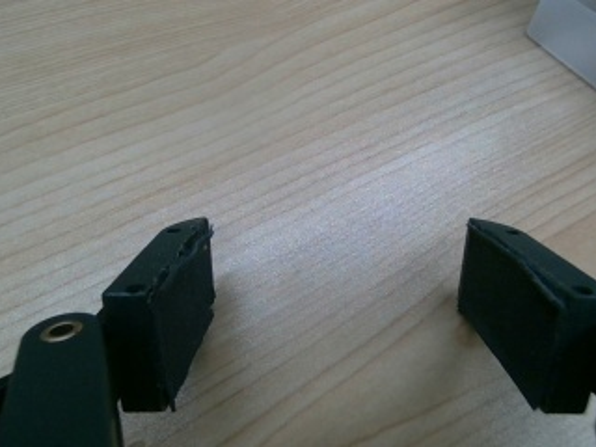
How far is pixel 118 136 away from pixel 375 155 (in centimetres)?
8.6

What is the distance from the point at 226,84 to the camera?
148 mm

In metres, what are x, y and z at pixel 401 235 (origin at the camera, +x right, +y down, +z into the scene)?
(0.030, 0.004, 0.117)

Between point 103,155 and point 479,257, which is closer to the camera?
point 479,257

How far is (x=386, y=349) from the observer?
0.331ft

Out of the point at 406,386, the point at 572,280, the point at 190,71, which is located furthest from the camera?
the point at 190,71

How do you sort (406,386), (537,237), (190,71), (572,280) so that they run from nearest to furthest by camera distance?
1. (572,280)
2. (406,386)
3. (537,237)
4. (190,71)

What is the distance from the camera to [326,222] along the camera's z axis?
11.9cm

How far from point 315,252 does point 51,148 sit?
0.309 ft

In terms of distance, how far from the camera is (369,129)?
137mm

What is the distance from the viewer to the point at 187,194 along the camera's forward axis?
0.406 feet

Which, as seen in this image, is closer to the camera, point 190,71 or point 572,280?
point 572,280

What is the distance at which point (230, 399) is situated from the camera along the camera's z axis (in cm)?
9.5

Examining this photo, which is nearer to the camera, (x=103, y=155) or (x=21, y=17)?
(x=103, y=155)

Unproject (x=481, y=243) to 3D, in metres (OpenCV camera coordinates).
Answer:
(0.037, 0.004, 0.081)

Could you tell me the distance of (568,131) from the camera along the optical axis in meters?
0.137

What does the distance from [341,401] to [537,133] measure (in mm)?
110

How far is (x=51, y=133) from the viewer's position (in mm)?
136

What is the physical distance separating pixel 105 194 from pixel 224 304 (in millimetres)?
53

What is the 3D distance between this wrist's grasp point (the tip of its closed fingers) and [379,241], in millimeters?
14

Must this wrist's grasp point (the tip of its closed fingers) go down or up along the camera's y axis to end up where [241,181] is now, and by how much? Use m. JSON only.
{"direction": "up", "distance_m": 0.021}

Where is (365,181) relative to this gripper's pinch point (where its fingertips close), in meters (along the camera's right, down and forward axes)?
(0.012, -0.021, 0.013)

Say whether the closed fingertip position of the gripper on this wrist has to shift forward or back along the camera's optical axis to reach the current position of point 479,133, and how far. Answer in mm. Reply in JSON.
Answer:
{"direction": "forward", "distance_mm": 23}

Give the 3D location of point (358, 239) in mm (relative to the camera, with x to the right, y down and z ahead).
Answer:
(17, 5, 116)

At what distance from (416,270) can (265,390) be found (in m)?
0.051

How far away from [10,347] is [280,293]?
69 millimetres

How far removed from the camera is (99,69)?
0.498ft
